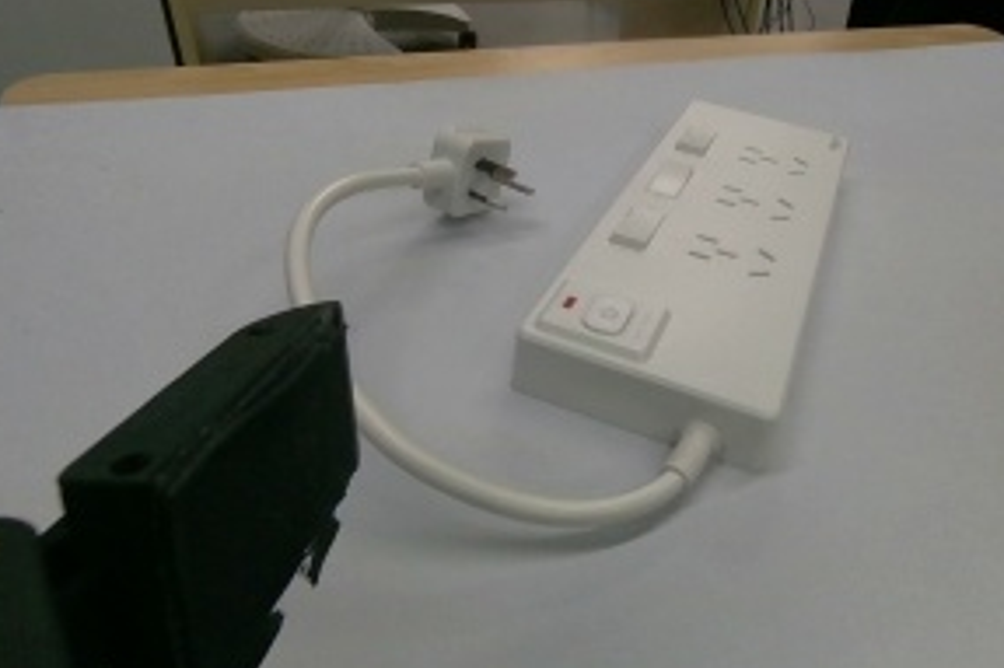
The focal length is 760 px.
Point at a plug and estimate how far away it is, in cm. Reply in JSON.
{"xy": [474, 152], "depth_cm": 31.0}
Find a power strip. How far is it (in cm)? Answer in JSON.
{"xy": [659, 334], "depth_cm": 24.8}
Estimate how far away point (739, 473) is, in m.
0.24
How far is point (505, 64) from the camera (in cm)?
53.2
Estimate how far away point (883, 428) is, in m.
0.26
